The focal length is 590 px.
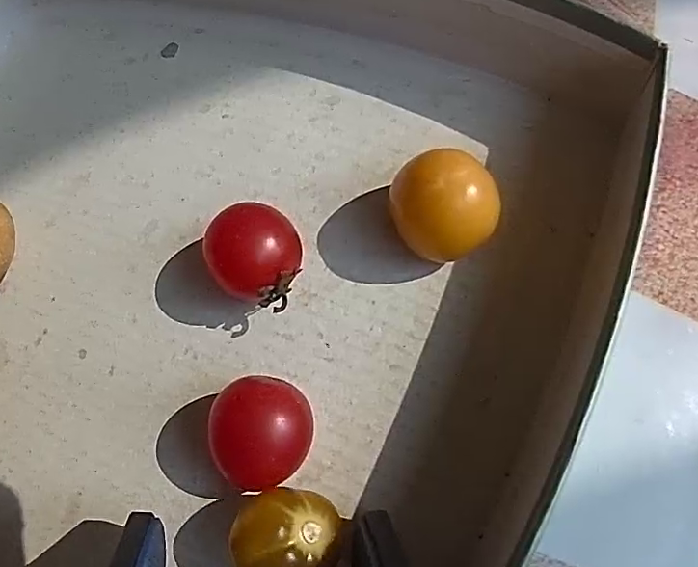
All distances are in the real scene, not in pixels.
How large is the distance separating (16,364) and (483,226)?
12.6 centimetres

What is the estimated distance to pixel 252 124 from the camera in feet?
0.514

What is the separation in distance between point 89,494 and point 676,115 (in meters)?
0.191

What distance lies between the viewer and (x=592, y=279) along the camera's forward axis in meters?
0.126

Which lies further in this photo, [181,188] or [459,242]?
[181,188]

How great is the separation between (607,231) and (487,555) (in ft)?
0.245

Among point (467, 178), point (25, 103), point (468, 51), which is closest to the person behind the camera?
point (467, 178)

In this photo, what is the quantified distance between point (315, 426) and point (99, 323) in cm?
6.3

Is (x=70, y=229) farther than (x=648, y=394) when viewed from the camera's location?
Yes

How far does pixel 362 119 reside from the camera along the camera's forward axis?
0.504 ft

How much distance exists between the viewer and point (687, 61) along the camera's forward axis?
0.501 ft

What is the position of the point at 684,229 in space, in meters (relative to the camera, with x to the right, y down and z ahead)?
(0.089, -0.018, 0.139)

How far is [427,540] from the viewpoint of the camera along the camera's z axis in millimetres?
123

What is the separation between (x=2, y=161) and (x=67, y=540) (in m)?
0.121

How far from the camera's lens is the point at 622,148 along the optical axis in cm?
13.7

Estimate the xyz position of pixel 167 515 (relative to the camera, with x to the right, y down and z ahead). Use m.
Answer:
(-0.043, 0.055, 0.129)

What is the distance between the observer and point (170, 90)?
6.43 inches

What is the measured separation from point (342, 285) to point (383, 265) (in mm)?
11

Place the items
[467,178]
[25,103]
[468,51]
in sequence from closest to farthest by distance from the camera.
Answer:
[467,178], [468,51], [25,103]

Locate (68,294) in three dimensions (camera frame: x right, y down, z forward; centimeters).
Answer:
(-7.5, 0.1, 14.8)

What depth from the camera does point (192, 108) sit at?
160mm

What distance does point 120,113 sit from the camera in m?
0.164

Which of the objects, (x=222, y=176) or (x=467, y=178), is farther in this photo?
(x=222, y=176)
